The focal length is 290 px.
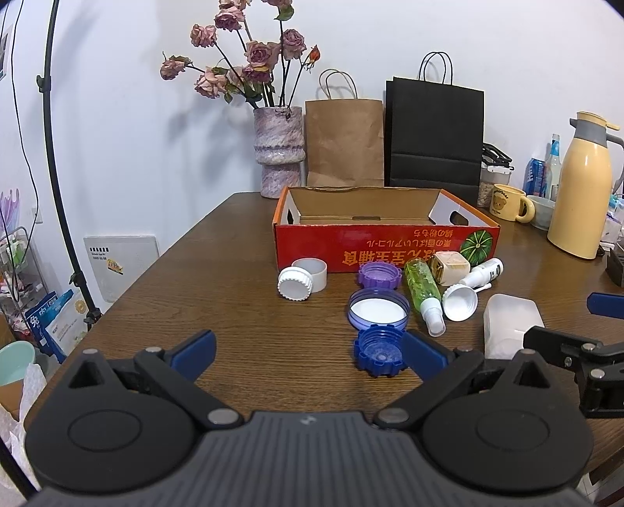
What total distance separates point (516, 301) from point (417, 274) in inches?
4.97

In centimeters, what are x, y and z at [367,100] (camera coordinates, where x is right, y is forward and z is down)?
(15.2, 67.8, -42.0)

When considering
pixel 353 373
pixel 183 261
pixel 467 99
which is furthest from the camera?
pixel 467 99

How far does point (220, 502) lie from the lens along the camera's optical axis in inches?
1.32

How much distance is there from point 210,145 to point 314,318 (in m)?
0.73

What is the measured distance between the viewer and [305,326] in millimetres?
302

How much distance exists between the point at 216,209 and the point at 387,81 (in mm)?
572

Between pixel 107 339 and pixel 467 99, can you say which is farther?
pixel 467 99

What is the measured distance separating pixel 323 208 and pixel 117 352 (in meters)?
0.46

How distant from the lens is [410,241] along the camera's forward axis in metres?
0.38

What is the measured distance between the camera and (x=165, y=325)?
0.30 meters

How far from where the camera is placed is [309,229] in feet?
1.20

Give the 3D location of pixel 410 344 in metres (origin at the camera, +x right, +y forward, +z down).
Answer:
(0.047, 0.126, 0.039)

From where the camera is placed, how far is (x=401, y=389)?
0.22 meters

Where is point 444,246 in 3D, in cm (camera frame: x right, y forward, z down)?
(19.0, 38.1, -1.9)

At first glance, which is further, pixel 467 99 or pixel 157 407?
pixel 467 99

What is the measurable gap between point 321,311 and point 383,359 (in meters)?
0.11

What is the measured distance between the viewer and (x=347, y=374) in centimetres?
24.0

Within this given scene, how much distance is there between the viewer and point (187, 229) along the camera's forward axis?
95.3 centimetres

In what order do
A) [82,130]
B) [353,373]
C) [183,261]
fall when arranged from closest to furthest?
[353,373] < [183,261] < [82,130]

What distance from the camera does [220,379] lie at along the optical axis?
0.23m

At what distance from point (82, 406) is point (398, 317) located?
29.9 cm

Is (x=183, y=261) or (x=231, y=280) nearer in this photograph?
(x=231, y=280)
